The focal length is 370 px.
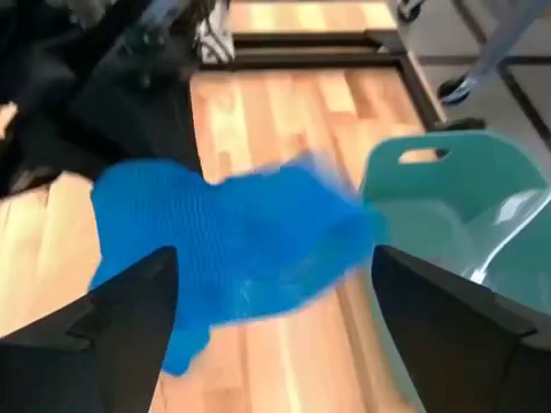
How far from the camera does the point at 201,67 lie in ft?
1.918

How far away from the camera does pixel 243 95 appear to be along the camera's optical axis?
0.574 m

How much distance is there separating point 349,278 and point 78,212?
33.6 cm

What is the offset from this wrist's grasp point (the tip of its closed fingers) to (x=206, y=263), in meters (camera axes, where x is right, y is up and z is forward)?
(-0.027, -0.003, 0.031)

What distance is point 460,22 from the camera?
1998mm

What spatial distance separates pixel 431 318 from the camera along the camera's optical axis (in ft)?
0.271

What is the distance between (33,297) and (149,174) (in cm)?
33.4

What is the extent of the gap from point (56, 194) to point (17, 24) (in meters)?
0.367

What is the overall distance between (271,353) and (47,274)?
0.262 m

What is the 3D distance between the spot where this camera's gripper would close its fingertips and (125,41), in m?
0.104

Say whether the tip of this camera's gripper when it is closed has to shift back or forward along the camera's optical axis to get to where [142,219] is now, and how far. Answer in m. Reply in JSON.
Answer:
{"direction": "forward", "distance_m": 0.034}

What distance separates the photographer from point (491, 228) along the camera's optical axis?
42.6cm

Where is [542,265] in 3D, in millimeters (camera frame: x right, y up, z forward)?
(271, -60, 403)

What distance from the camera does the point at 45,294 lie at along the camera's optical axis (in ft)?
1.259

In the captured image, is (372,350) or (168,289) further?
(372,350)

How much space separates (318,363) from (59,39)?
36.5 cm

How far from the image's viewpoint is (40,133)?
0.484ft

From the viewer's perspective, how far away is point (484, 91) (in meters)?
1.728

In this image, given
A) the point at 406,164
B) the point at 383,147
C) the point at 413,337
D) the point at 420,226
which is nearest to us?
the point at 413,337

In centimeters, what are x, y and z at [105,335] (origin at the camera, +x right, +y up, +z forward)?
(-2.8, -2.1, 5.9)

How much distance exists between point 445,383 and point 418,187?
43.0cm

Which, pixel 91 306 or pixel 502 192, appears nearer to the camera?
pixel 91 306

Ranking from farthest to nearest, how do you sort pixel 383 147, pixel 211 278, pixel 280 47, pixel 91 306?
pixel 280 47 → pixel 383 147 → pixel 211 278 → pixel 91 306

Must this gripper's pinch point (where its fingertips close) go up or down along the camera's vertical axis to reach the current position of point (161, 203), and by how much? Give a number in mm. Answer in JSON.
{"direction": "up", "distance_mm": 20}

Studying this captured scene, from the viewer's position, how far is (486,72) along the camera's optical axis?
1531 mm

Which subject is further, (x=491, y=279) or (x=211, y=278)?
(x=491, y=279)

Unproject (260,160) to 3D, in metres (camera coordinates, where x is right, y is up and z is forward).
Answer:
(-0.023, 0.064, 0.515)
